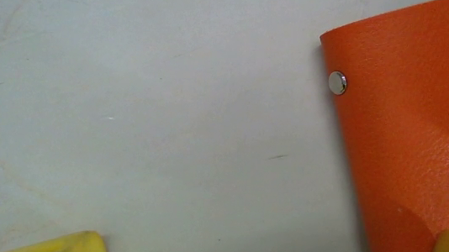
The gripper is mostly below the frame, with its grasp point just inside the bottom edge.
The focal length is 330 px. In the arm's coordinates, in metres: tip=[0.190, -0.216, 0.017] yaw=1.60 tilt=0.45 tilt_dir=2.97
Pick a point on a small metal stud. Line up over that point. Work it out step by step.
Small metal stud: at (337, 79)
Where the gripper would land: (268, 241)
Error right in the image: about 0.019 m
Error up in the image: about 0.047 m
Image right, in the arm's axes = (cos(yaw), sin(yaw)) = (cos(1.60), sin(1.60)) = (-0.029, 1.000)
Image up, in the arm's axes = (-sin(yaw), cos(yaw)) = (-1.000, -0.029)
Move = error right * image right + error up * image up = 0.019 * (-0.029, 1.000) + 0.047 * (-1.000, -0.029) = (-0.048, 0.018) m
Target = tip + move = (0.190, -0.216) + (-0.048, 0.018) = (0.142, -0.198) m
Distance to move = sqrt((-0.048)^2 + 0.018^2) = 0.051 m
Lined up before moving (within 0.02 m)? 0.051 >= 0.02, so no
